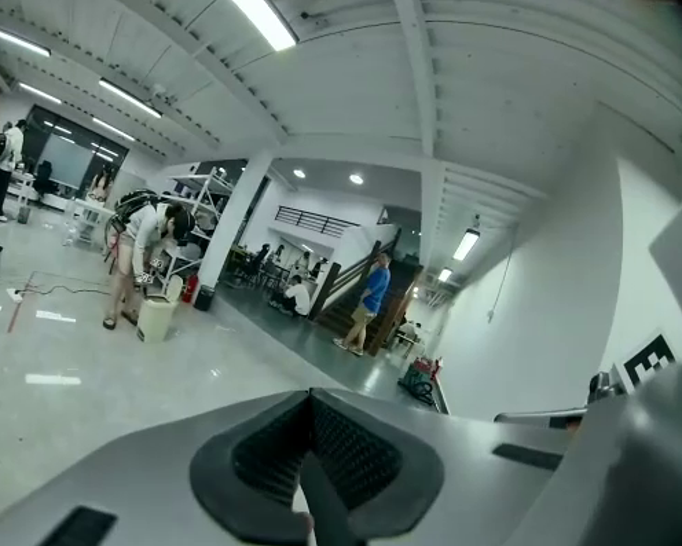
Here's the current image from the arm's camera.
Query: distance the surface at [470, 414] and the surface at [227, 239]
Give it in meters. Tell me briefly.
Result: Just about 3.67 m.
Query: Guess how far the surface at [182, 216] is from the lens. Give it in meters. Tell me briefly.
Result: Maybe 1.30 m.
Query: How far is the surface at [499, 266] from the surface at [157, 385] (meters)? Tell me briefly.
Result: I get 4.15 m.
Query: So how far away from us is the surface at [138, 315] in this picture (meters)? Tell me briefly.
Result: Depth: 1.40 m.
